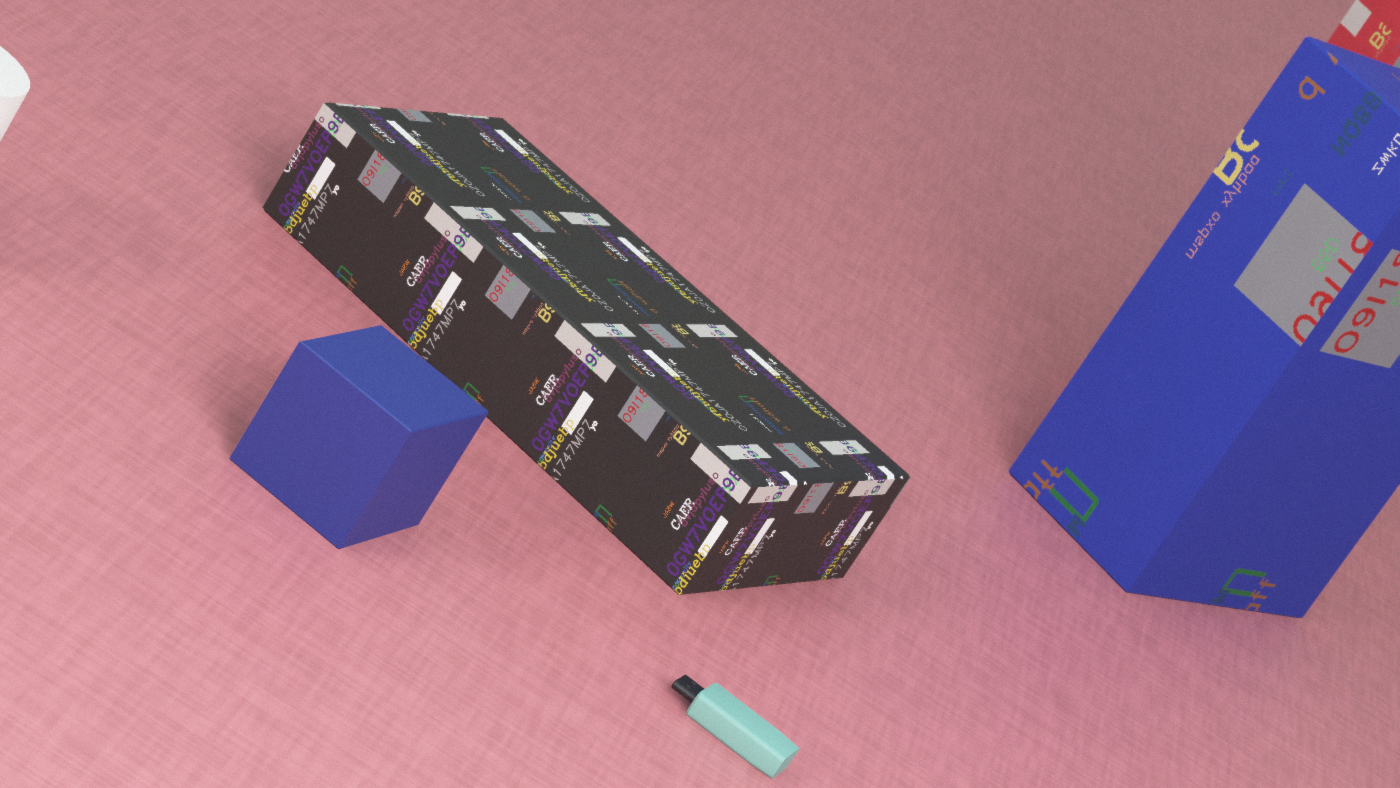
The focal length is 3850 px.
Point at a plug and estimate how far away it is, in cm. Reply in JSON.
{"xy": [737, 726], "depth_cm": 93.6}
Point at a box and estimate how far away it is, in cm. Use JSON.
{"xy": [586, 348], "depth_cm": 101.5}
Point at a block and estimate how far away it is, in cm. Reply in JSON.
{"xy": [358, 435], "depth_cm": 90.6}
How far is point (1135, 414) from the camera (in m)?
1.20
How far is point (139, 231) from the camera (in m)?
1.01
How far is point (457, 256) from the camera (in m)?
1.04
